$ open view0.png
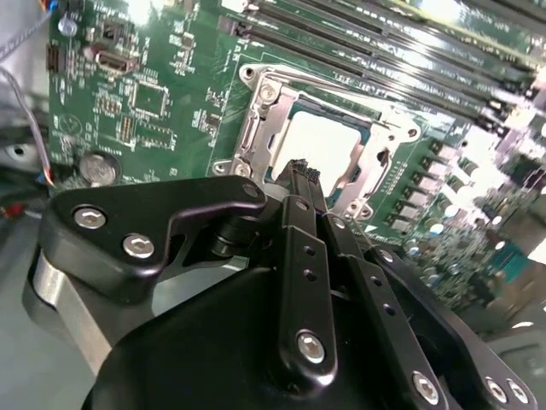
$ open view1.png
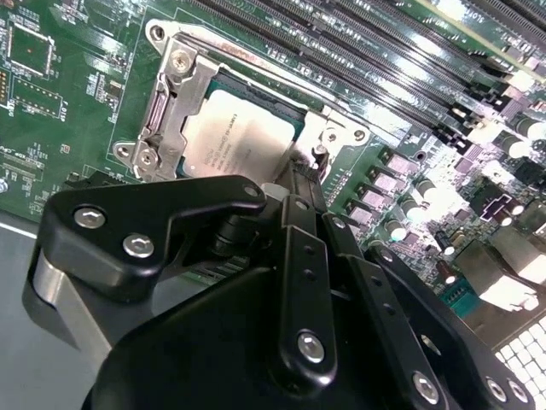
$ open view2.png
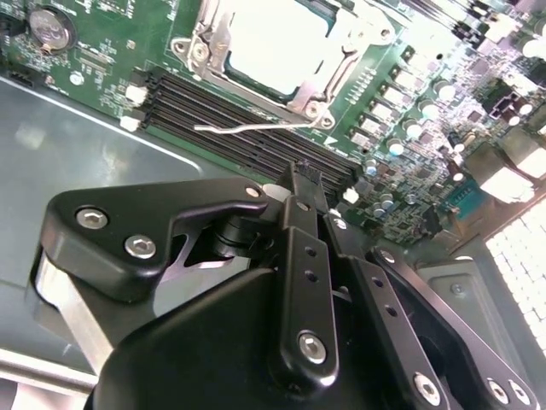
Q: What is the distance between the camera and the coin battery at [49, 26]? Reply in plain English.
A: Roughly 7.0 inches from the viewpoint.
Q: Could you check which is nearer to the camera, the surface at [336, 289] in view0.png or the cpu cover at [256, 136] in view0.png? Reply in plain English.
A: Looks like the surface at [336, 289] in view0.png.
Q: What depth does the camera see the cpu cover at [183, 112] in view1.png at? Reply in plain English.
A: Roughly 5.6 inches.
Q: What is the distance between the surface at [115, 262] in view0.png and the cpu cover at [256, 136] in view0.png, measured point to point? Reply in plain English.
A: ~5.0 inches
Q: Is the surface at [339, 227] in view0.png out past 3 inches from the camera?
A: yes
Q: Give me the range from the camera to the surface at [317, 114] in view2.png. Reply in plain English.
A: Close to 7.7 inches.
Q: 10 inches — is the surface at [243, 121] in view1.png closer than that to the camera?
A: yes
